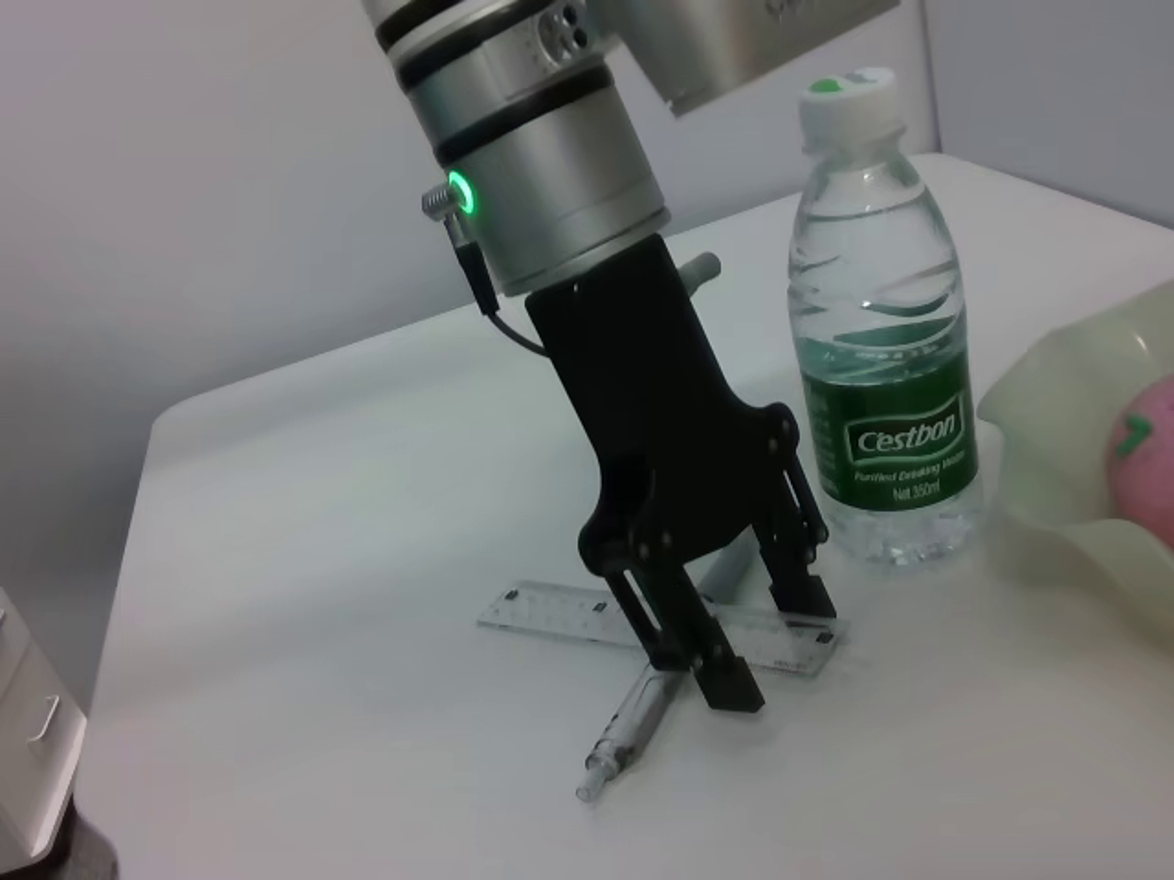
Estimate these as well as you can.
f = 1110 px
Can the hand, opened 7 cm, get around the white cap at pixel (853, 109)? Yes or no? yes
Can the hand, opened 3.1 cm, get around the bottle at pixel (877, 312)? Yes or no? no
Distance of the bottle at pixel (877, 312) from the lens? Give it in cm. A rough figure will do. 37 cm
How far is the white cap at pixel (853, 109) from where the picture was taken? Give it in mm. 352 mm
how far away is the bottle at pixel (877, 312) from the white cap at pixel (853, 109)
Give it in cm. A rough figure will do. 7 cm
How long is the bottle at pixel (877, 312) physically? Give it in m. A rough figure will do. 0.18 m
